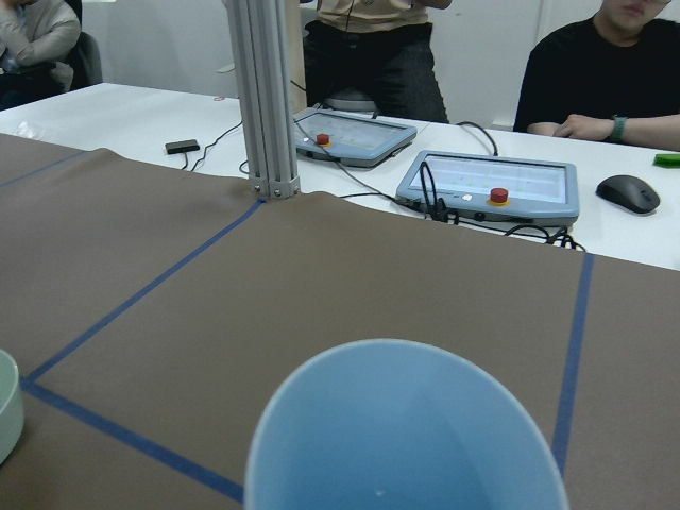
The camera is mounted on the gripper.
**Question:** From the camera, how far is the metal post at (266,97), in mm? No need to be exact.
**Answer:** ~602 mm

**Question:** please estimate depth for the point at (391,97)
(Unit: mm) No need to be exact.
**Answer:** ~1441 mm

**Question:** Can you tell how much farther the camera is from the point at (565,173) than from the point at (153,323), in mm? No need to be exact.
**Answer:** ~419 mm

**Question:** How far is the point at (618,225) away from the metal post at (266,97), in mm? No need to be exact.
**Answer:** ~582 mm

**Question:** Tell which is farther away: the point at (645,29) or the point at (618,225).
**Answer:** the point at (645,29)

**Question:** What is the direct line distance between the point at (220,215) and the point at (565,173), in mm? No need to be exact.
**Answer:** ~615 mm

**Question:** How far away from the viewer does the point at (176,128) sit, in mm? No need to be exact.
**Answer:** ~1285 mm

